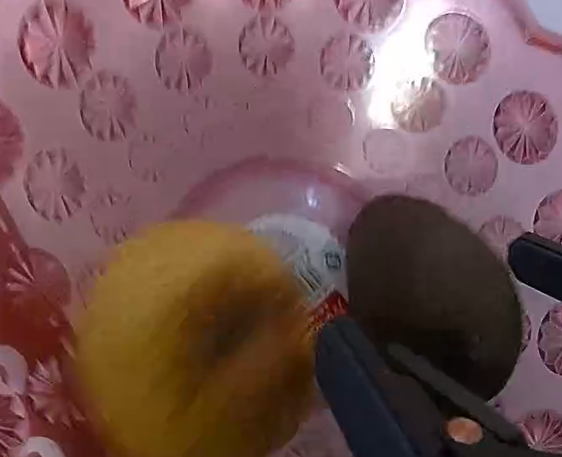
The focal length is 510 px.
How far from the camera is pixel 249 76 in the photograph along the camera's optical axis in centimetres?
19.5

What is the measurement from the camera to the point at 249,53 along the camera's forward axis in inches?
7.58

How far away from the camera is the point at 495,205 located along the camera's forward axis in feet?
0.66

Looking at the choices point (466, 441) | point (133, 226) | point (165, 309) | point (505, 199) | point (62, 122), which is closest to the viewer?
point (466, 441)

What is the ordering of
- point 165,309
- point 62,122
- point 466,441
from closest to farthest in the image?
1. point 466,441
2. point 165,309
3. point 62,122

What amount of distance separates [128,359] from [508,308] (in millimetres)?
118

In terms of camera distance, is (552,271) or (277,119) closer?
(552,271)

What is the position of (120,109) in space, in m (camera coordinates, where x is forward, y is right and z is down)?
(0.171, -0.056, -0.042)

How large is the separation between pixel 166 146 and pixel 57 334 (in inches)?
3.10

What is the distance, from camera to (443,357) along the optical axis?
147mm

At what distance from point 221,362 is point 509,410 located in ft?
0.40

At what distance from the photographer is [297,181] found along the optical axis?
0.20 meters

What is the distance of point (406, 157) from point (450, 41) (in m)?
0.05

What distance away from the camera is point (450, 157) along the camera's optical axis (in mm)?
206

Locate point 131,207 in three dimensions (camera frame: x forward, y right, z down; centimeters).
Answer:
(17.6, -5.3, -0.7)

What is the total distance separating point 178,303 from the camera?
11.6cm

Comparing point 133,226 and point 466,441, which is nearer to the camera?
point 466,441

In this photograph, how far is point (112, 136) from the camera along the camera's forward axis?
171 mm

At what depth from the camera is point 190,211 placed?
0.619ft

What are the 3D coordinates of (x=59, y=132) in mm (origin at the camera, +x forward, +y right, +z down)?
(156, -73, -32)

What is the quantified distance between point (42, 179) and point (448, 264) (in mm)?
133

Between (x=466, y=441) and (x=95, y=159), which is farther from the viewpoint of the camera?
(x=95, y=159)

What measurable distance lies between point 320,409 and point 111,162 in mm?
118
